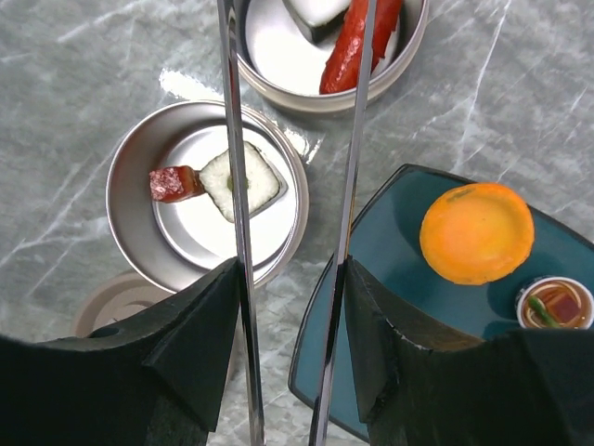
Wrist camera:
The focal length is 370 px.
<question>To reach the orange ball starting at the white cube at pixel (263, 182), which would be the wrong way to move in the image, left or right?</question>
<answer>Left.</answer>
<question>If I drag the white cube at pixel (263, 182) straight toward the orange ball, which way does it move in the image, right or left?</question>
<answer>Right.</answer>
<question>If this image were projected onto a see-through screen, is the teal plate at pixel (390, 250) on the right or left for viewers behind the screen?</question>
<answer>Left.</answer>
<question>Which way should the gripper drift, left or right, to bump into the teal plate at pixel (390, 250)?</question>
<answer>Right.</answer>
